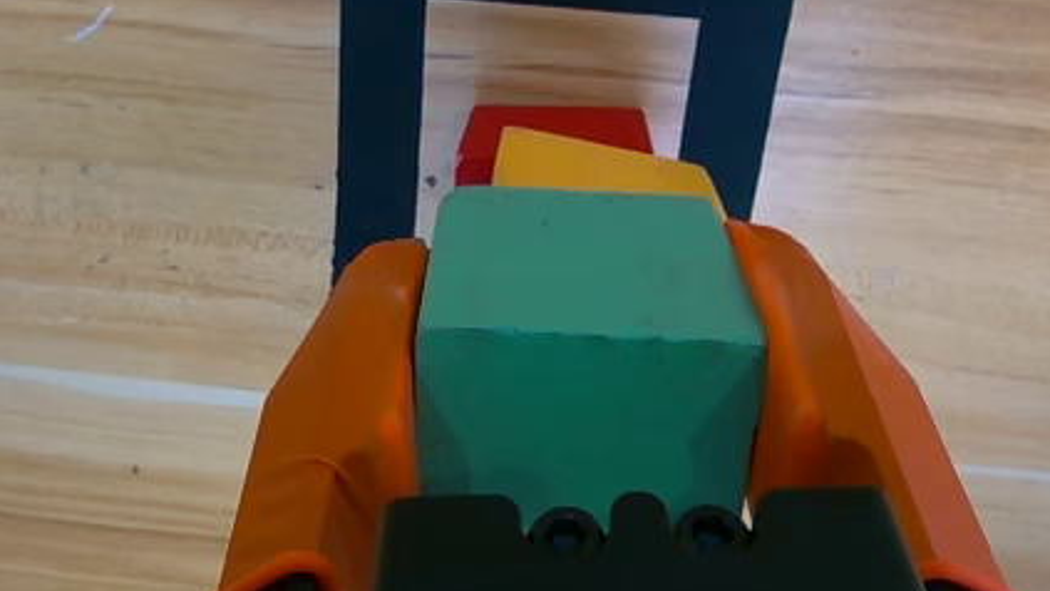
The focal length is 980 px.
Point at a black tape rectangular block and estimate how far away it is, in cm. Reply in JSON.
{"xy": [385, 83], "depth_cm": 23.1}
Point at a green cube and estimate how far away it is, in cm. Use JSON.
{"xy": [584, 319], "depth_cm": 11.3}
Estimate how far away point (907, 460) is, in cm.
9.5
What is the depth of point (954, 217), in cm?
23.5
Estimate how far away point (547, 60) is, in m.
0.23
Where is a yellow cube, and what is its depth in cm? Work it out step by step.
Position in the image: (589, 165)
Edge pixels: (497, 155), (711, 182)
Span in the image = sqrt((711 - 497)^2 + (182 - 155)^2) = 216 px
Physical span ≈ 3.9 cm
Distance from the camera = focal length * physical span / span in the image = 980 * 3.9 / 216 = 17.7 cm
